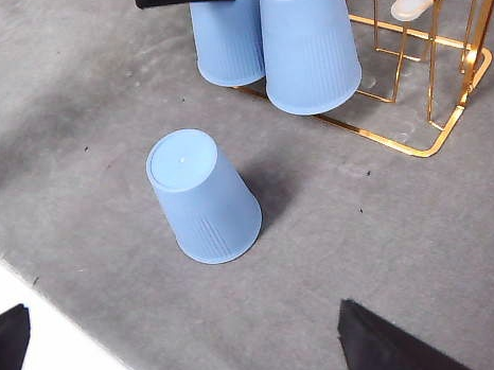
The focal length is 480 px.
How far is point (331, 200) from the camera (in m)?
0.419
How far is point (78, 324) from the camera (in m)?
0.438
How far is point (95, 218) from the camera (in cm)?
49.0
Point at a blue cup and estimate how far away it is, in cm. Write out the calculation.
Location: (212, 212)
Endpoints: (166, 214), (240, 177)
Span in pixels = sqrt((240 - 166)^2 + (214 - 177)^2) = 83 px
Physical span: about 6.6 cm
Distance = focal length * physical span / span in pixels = 480 * 6.6 / 83 = 38.2 cm
